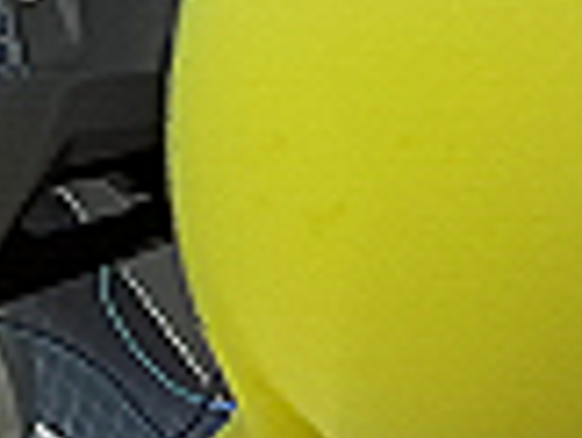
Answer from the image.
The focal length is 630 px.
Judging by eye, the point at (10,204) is 8.1 inches from the camera.
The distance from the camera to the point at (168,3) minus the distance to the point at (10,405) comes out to -4.9 inches.
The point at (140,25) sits 22.3 inches from the camera.
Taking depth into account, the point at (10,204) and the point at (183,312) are 15.8 inches apart.
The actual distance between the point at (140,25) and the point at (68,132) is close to 14.8 inches.
